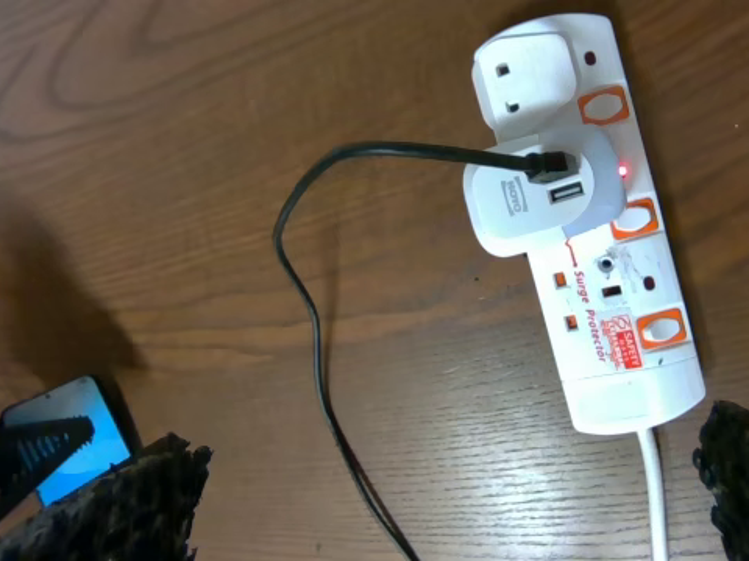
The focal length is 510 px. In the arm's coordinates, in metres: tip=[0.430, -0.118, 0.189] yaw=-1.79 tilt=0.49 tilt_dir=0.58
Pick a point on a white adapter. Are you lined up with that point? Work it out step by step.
White adapter: pixel (551, 88)
Spot straight below the gripper: (553, 318)
Offset right in the picture ≈ -0.002 m
Offset up in the picture ≈ 0.110 m
Picture right, in the arm's axes = (cos(yaw), sin(yaw)) = (cos(-1.79), sin(-1.79)) = (-0.217, -0.976)
Picture up, in the arm's axes = (-sin(yaw), cos(yaw)) = (0.976, -0.217)
Move = offset right · picture right + offset up · picture up = -0.002 · (-0.217, -0.976) + 0.110 · (0.976, -0.217) = (0.108, -0.022) m
Target = tip + move = (0.430, -0.118) + (0.108, -0.022) = (0.538, -0.140) m
Distance to move = √(0.108² + (-0.022)²) = 0.110 m
Lined up (within 0.02 m)? 0.110 ≥ 0.02, so no
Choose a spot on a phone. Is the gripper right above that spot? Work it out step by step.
Phone: pixel (77, 399)
Spot straight below the gripper: (553, 318)
Offset right in the picture ≈ -0.382 m
Offset up in the picture ≈ -0.094 m
Picture right, in the arm's axes = (cos(yaw), sin(yaw)) = (cos(-1.79), sin(-1.79)) = (-0.217, -0.976)
Picture up, in the arm's axes = (-sin(yaw), cos(yaw)) = (0.976, -0.217)
Move = offset right · picture right + offset up · picture up = -0.382 · (-0.217, -0.976) + (-0.094) · (0.976, -0.217) = (-0.009, 0.393) m
Target = tip + move = (0.430, -0.118) + (-0.009, 0.393) = (0.421, 0.275) m
Distance to move = √((-0.009)² + 0.393²) = 0.393 m
Lined up (within 0.02 m)? 0.393 ≥ 0.02, so no
